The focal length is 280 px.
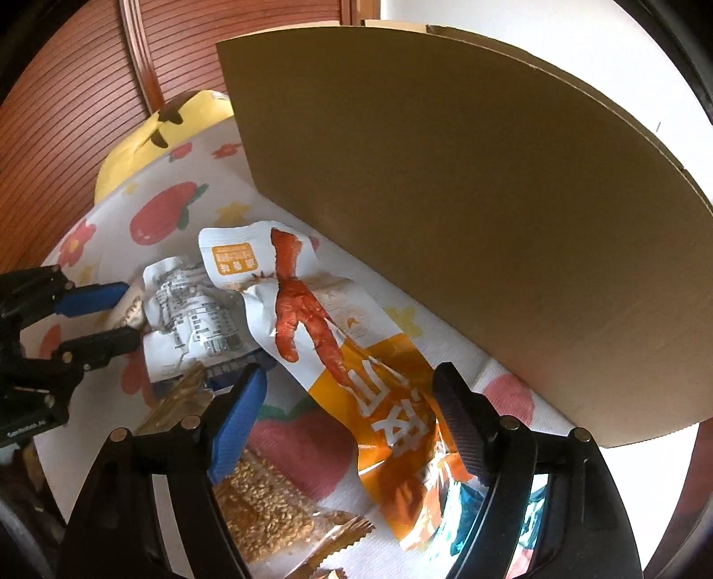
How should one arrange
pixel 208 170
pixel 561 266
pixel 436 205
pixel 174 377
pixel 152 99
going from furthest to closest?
pixel 152 99
pixel 208 170
pixel 174 377
pixel 436 205
pixel 561 266

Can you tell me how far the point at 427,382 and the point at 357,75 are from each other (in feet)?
0.380

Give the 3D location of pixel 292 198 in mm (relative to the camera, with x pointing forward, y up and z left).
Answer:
(161, 59, 35)

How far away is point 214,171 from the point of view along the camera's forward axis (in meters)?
0.217

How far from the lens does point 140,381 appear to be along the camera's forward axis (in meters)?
0.117

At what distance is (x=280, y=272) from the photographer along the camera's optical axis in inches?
5.46

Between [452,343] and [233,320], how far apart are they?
0.110 meters

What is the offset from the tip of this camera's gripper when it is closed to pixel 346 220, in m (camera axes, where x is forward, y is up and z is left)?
(0.006, 0.074, 0.002)

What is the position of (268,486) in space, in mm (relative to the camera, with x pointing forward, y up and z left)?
(80, -70, 30)

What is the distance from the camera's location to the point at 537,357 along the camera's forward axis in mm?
97

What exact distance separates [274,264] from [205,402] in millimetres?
77

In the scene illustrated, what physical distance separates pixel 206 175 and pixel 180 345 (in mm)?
178

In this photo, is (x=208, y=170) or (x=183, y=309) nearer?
(x=183, y=309)

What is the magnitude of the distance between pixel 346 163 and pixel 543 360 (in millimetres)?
118

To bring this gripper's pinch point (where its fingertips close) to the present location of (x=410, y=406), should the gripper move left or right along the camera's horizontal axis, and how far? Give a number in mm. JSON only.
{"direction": "right", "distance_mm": 23}

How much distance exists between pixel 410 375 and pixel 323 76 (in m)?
0.120

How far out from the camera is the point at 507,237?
0.073 metres

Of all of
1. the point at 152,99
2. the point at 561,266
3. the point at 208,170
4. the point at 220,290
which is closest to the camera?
the point at 561,266

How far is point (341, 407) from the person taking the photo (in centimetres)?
10.1

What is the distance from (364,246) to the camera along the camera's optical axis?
14.2 centimetres

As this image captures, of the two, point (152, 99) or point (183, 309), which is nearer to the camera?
point (183, 309)

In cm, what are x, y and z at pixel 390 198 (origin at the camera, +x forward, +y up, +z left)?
(10.1, 3.7, -1.6)

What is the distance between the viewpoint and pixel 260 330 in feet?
0.370

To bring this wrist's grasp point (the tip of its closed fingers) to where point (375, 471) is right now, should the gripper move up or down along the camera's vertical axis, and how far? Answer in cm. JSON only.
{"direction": "down", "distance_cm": 3.0}

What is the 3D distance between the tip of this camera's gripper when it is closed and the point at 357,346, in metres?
0.021

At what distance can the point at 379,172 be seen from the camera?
94 mm

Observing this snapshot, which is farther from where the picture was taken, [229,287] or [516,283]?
[229,287]
